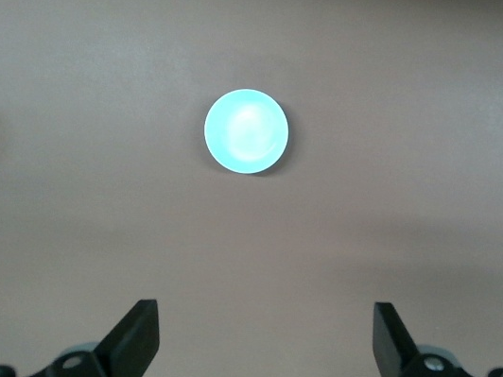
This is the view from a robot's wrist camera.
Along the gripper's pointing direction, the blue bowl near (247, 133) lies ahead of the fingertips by 0.411 metres.
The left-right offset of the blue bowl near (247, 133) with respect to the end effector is 0.056 metres to the left.
